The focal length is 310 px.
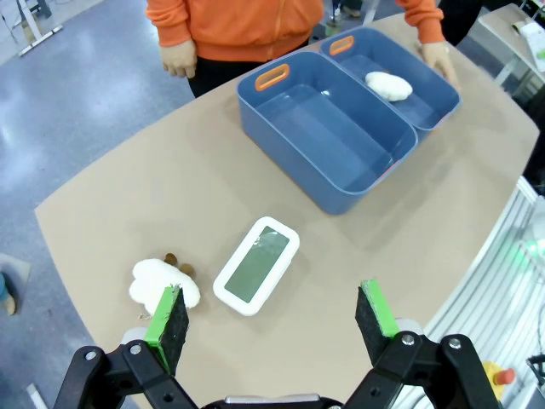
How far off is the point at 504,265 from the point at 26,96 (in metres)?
2.940

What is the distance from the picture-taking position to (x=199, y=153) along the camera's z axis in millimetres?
536

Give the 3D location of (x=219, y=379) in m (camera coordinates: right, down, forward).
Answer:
(-0.075, 0.241, 0.388)

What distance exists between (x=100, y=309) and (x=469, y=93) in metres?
0.982

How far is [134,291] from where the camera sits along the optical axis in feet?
1.302

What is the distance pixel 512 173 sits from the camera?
58.9 centimetres

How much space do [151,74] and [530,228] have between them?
7.129 ft

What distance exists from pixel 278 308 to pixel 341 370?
134mm

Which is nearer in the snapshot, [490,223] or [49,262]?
[490,223]

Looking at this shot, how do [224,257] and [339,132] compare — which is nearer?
[224,257]

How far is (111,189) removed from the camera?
495 mm

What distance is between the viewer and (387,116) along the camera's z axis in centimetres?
50.6

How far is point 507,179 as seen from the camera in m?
0.579

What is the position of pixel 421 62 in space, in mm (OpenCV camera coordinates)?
(327, -320, 568)

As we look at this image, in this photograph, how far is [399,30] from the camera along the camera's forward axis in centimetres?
78.0

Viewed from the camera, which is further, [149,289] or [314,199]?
[314,199]

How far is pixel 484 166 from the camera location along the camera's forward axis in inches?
23.01

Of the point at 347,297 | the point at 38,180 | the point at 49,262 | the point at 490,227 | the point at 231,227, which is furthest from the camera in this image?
the point at 38,180

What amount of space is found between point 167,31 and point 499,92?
94.0 centimetres

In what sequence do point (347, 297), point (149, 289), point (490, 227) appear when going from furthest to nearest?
1. point (490, 227)
2. point (347, 297)
3. point (149, 289)

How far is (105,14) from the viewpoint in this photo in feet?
7.241

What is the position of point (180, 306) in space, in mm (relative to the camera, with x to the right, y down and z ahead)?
(-41, 43, 129)

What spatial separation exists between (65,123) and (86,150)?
346mm
